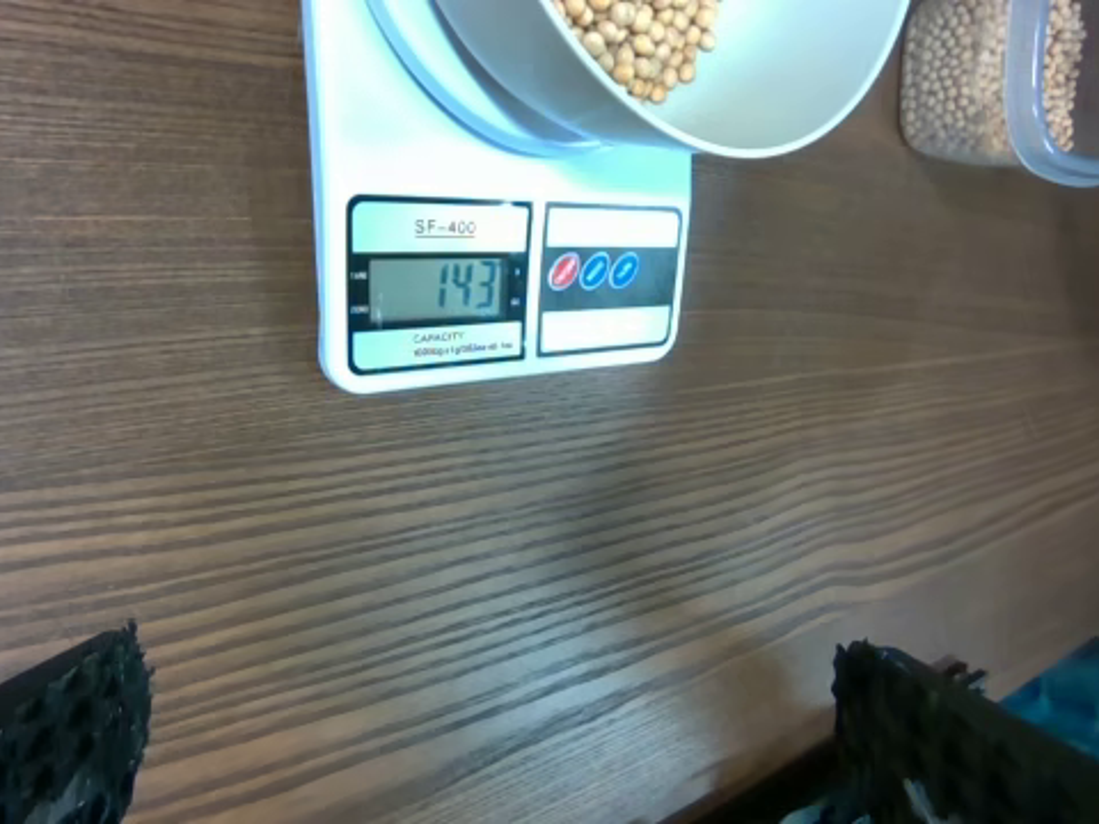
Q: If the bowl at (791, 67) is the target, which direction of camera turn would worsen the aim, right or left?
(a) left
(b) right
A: (a) left
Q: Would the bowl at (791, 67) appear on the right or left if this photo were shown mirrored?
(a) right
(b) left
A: (b) left
